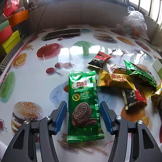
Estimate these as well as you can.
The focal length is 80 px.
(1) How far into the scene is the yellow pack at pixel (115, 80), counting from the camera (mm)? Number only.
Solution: 129
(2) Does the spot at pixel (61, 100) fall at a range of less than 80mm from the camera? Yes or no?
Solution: no
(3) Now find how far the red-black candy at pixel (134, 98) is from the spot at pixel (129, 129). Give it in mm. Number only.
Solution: 73
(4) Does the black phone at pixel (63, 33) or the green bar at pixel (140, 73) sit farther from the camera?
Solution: black phone
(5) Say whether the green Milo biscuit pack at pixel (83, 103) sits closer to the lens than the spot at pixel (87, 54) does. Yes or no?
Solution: yes
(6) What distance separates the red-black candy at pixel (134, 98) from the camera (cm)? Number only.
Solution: 11.2
